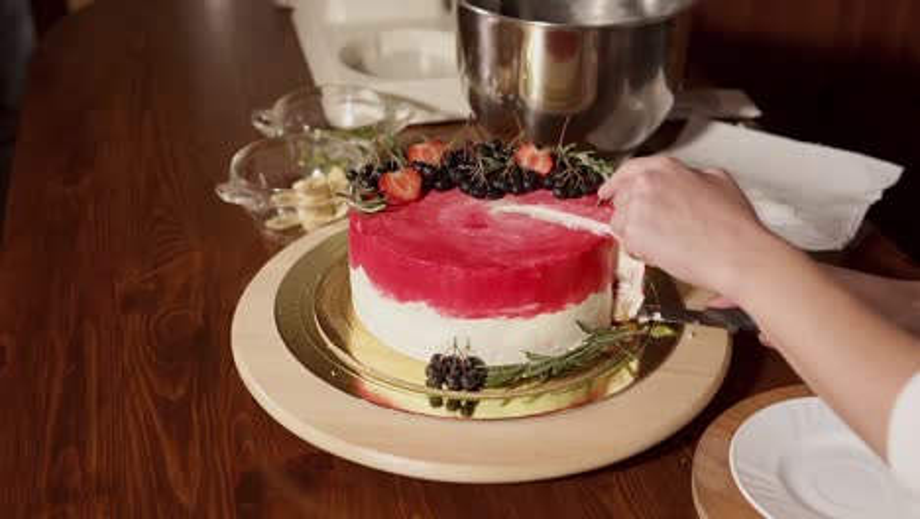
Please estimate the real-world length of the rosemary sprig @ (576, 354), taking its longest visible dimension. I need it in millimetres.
136
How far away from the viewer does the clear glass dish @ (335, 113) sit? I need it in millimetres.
1710
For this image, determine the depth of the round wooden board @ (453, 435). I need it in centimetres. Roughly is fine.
118
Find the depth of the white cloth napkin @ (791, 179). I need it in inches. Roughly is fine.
62
